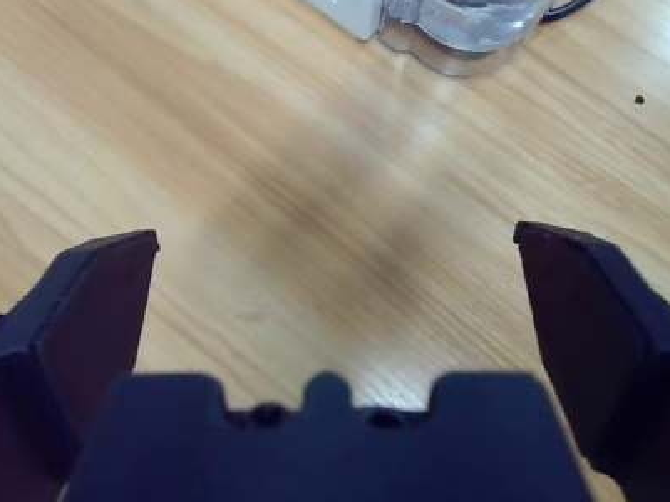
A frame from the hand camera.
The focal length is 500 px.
viewer distance to the spot at pixel (x=186, y=29):
0.275 meters
camera depth of the spot at pixel (x=143, y=117):
0.266 meters
Distance (the spot at pixel (x=143, y=117), the spot at pixel (x=77, y=57)):
0.052 meters
camera range to the spot at pixel (x=513, y=171):
0.262 meters
depth of the spot at pixel (x=201, y=243):
0.256 meters
measured depth of the spot at pixel (x=77, y=57):
0.272 meters
the spot at pixel (x=186, y=29) → the spot at pixel (x=489, y=226) length:
0.196 meters
